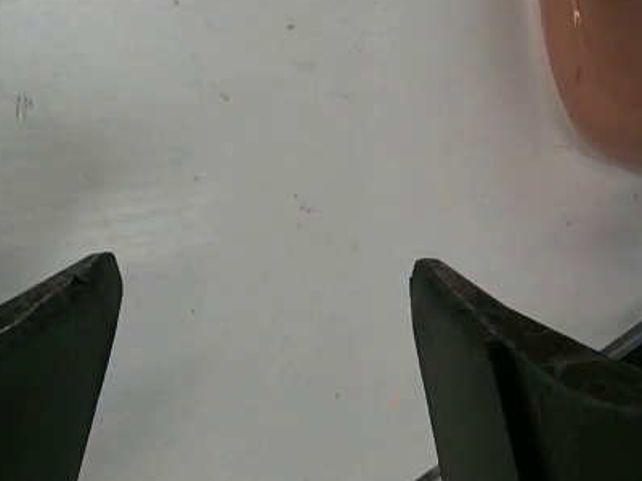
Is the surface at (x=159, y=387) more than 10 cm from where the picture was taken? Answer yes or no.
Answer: yes
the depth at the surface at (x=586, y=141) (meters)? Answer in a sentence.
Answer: The surface at (x=586, y=141) is at a depth of 0.383 m.
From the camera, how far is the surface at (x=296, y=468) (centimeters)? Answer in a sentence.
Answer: From the viewpoint of this photo, the surface at (x=296, y=468) is 26.7 cm away.
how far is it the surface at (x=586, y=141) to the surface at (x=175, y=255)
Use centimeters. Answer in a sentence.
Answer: The 3D distance between the surface at (x=586, y=141) and the surface at (x=175, y=255) comes to 28.0 cm.
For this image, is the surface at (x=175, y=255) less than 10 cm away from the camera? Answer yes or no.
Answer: no
